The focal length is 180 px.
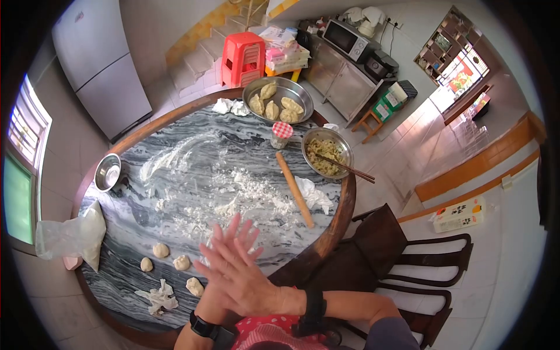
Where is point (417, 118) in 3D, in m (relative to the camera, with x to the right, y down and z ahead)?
(2.783, -1.321, 2.619)

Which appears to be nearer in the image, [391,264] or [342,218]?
[342,218]

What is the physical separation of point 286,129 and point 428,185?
6.325 ft

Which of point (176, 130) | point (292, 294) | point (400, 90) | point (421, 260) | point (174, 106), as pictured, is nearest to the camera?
point (292, 294)

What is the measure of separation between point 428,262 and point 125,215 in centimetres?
144.9

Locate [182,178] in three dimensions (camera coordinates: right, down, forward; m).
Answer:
(-0.321, -0.020, 0.541)

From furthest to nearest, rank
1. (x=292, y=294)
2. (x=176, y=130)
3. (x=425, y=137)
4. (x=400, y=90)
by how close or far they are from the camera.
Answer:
(x=425, y=137)
(x=400, y=90)
(x=176, y=130)
(x=292, y=294)

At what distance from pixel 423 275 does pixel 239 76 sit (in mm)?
2105

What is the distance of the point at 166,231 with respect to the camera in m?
0.47

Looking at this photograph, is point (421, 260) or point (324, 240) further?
point (421, 260)

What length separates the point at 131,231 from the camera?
0.45m

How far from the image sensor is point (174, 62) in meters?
1.65

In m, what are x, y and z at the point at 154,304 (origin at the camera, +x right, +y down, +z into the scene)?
(-0.377, 0.364, 0.351)

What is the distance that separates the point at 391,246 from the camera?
3.308ft

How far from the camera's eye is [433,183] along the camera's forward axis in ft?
4.70

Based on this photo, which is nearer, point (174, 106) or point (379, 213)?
point (379, 213)

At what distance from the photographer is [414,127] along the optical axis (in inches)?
100.74

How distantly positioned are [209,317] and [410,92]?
1930mm

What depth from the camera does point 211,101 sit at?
688 millimetres

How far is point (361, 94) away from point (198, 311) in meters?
1.92

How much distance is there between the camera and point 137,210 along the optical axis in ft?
1.55

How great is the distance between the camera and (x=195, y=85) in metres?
1.67

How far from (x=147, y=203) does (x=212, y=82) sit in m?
1.77
